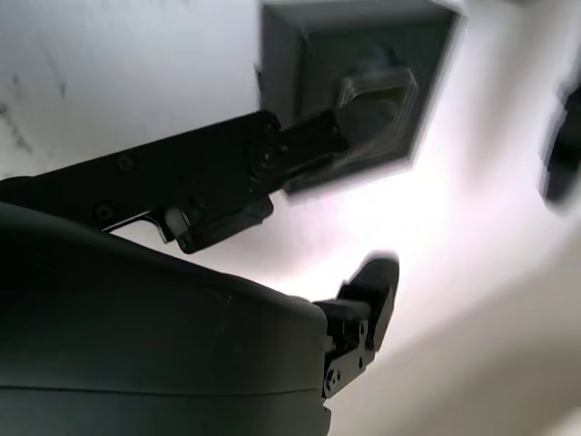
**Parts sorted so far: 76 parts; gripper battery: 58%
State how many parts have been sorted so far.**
So far, 76 parts have been sorted.

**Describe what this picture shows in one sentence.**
A black robotic gripper with two fingers reaches over a bright, pale surface, with a dark boxy object near one finger and another blurry dark object at the right edge.

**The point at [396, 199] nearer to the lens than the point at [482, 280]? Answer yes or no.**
yes

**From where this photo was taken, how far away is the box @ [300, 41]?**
13.3 cm

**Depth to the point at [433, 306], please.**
60.2 cm

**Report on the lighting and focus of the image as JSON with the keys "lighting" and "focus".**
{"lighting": "bright, with an overexposed glare near the middle", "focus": "gripper fairly clear, background blurry"}

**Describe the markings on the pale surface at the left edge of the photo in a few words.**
Dark smudges and specks

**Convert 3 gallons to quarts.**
12 quarts

